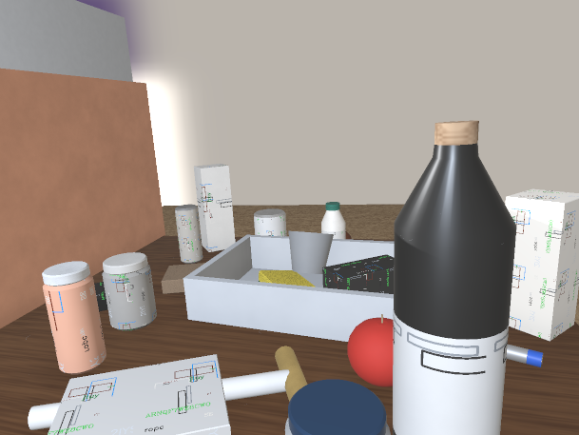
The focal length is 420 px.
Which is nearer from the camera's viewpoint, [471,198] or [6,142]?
[471,198]

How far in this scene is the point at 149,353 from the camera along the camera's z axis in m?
0.60

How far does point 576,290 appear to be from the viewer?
2.050 feet

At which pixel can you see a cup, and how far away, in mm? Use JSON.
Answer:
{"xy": [309, 251], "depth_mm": 776}

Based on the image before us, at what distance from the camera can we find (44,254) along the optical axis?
78.7 cm

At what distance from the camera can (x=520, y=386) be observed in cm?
50.7

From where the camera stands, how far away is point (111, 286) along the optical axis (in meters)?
0.65

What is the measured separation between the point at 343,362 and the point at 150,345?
0.29 m

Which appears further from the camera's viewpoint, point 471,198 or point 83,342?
point 83,342

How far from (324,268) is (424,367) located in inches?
14.67

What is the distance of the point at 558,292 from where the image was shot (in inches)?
23.19

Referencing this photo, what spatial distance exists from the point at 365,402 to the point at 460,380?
0.241ft

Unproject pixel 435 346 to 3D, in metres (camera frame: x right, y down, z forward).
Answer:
(0.111, 0.098, 0.328)

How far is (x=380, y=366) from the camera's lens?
1.573 ft

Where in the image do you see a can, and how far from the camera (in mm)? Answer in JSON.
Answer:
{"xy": [188, 233], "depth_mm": 956}

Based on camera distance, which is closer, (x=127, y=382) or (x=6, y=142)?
(x=127, y=382)

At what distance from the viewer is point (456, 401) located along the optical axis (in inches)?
13.10

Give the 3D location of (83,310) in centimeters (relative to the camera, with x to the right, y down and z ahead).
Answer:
(-27.5, 12.4, 53.8)

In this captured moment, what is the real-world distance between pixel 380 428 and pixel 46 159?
0.78m

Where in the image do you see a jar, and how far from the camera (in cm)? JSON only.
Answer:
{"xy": [74, 317], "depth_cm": 53.1}
